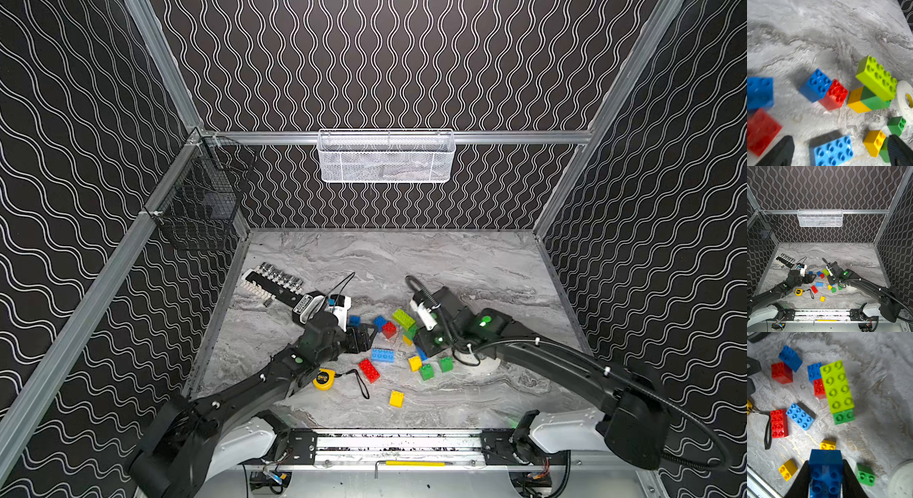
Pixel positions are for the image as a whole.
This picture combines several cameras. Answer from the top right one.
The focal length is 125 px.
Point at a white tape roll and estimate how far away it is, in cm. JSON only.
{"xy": [907, 101], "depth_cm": 38.8}
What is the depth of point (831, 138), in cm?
20.6
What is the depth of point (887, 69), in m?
0.382
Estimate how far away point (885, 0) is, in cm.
57.0
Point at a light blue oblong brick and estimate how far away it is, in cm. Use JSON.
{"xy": [832, 154], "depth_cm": 18.0}
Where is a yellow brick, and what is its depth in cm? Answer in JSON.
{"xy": [856, 100], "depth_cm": 23.1}
